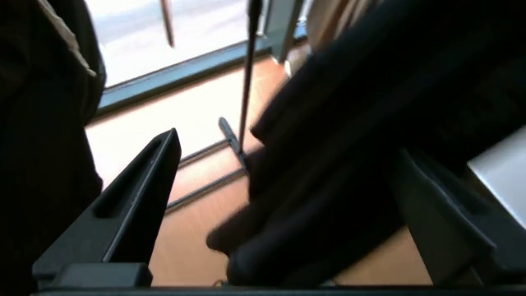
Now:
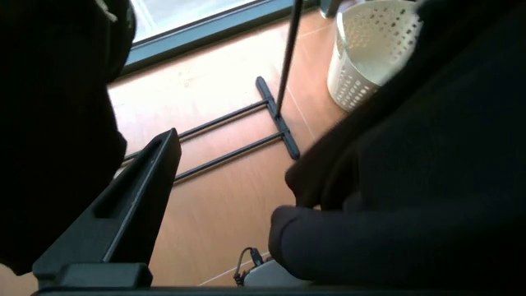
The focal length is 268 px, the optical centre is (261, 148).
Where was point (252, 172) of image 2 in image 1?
[220, 207]
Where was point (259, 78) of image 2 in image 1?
[221, 118]
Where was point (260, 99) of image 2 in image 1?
[224, 137]
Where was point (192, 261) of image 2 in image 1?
out of view
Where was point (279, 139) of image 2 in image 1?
[242, 173]
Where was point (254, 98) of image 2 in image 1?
[218, 136]
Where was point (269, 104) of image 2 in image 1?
[232, 141]
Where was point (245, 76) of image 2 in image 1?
[207, 118]
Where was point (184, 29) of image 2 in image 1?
[147, 77]
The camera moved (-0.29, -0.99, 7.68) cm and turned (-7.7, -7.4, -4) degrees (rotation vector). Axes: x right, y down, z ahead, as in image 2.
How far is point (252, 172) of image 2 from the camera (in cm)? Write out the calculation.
In image 1: (220, 207)
Lens distortion: small
With the camera's turn undone = (220, 207) rotated by (7.7, 7.4, 4) degrees = (253, 168)
Disparity in y = 168 - 172 = -4 px, too small to triangulate
Estimated depth: about 102.7 cm
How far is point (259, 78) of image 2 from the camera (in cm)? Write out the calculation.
In image 1: (221, 118)
Lens distortion: small
With the camera's turn undone = (221, 118) rotated by (7.7, 7.4, 4) degrees = (259, 80)
Disparity in y = 80 - 78 = 2 px, too small to triangulate
Estimated depth: about 110.6 cm
